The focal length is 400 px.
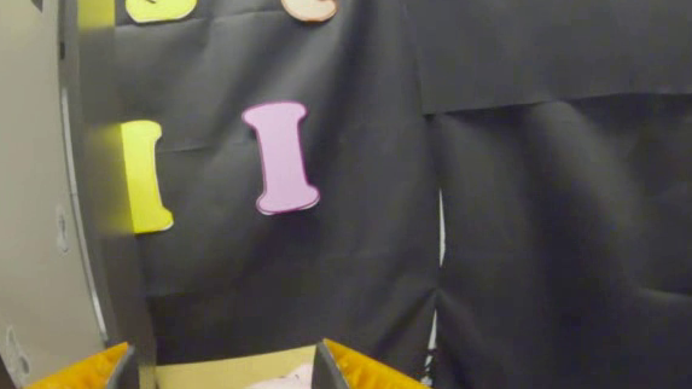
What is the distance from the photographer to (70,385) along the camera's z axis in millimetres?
87

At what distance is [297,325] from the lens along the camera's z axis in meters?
1.171

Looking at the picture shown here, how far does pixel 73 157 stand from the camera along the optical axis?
0.410 meters

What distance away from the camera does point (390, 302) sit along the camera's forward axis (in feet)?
4.390

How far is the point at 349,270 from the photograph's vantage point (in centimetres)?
124.9

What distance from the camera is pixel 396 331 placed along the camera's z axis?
4.493 feet

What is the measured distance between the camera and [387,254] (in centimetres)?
130.7

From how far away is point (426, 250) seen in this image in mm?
1376
